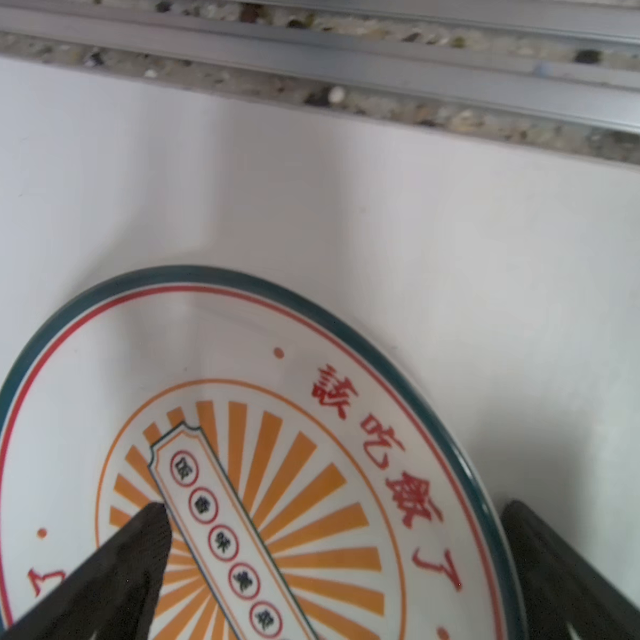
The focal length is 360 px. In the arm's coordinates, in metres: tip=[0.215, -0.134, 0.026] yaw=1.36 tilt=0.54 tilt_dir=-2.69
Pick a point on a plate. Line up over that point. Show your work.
Plate: at (192, 390)
Going straight down, the gripper lands at: (338, 506)
Offset right in the image ≈ -0.049 m
Offset up in the image ≈ 0.027 m
Image right, in the arm's axes = (cos(yaw), sin(yaw)) = (cos(1.36), sin(1.36)) = (0.209, 0.978)
Image up, in the arm's axes = (-sin(yaw), cos(yaw)) = (-0.978, 0.209)
Move = offset right * image right + offset up * image up = -0.049 * (0.209, 0.978) + 0.027 * (-0.978, 0.209) = (-0.037, -0.042) m
Goal = tip + move = (0.215, -0.134) + (-0.037, -0.042) = (0.178, -0.176) m
Length of the move = sqrt((-0.037)^2 + (-0.042)^2) = 0.056 m
Already lined up (within 0.02 m)? 0.056 >= 0.02, so no
